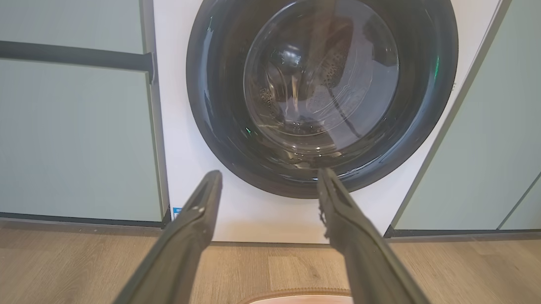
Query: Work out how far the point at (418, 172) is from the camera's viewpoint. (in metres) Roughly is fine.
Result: The camera is 0.62 m from the point at (418, 172).
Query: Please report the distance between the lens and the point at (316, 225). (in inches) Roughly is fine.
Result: Around 26 in.
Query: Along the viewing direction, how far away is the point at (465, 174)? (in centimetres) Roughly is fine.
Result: About 64 cm from the camera.
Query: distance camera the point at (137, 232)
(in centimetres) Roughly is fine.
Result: That's 69 cm.
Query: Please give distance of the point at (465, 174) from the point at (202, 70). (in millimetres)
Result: About 716 mm, straight-line.
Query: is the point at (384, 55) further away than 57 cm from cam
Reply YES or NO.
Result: NO
